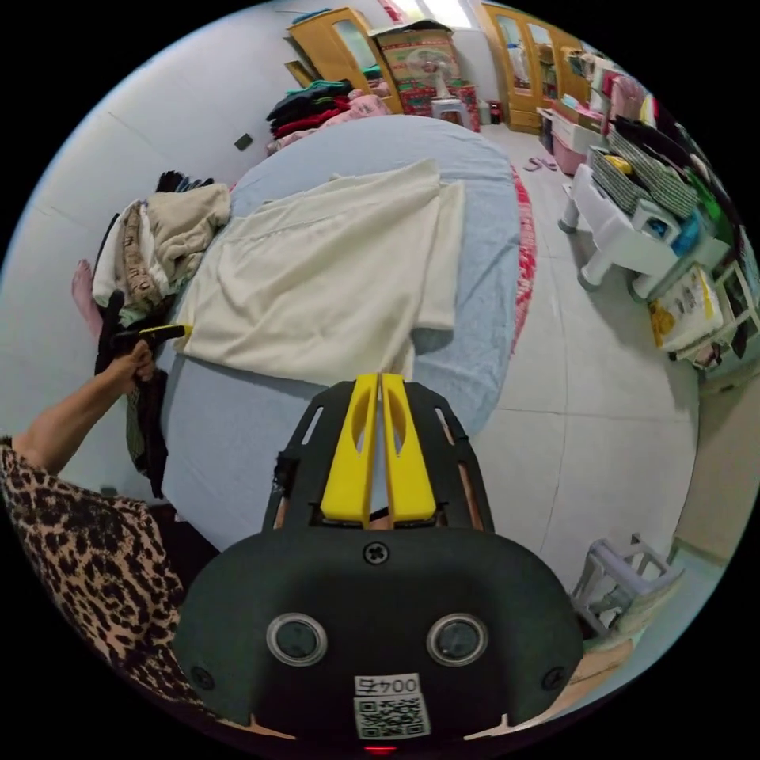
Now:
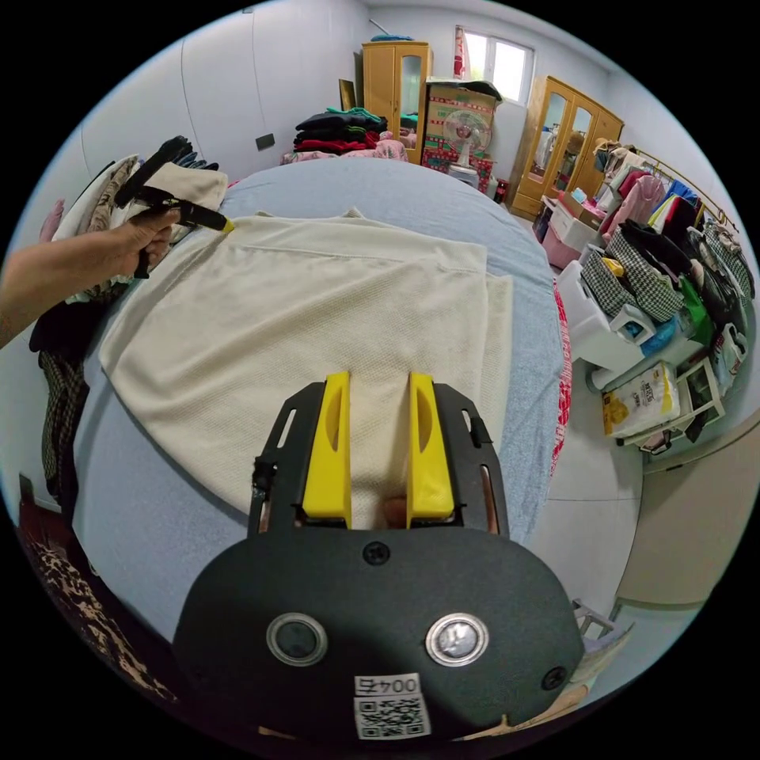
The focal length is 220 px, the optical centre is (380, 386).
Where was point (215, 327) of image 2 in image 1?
[257, 285]
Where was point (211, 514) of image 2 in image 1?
[270, 398]
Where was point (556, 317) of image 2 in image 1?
[515, 200]
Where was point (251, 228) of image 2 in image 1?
[260, 220]
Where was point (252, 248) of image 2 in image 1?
[266, 234]
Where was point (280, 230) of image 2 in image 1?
[282, 214]
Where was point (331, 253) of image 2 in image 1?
[324, 212]
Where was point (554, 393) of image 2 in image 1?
[513, 255]
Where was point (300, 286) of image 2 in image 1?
[307, 241]
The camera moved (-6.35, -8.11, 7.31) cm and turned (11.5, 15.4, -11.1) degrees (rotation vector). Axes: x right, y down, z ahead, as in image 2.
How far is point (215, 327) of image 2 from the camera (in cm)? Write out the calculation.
Same point in image 1: (257, 285)
Lens distortion: too large to triangulate
Depth by eye ~ 19.5 cm
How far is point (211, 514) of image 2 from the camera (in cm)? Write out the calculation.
Same point in image 1: (270, 398)
Lens distortion: too large to triangulate
Depth by eye ~ 13.8 cm
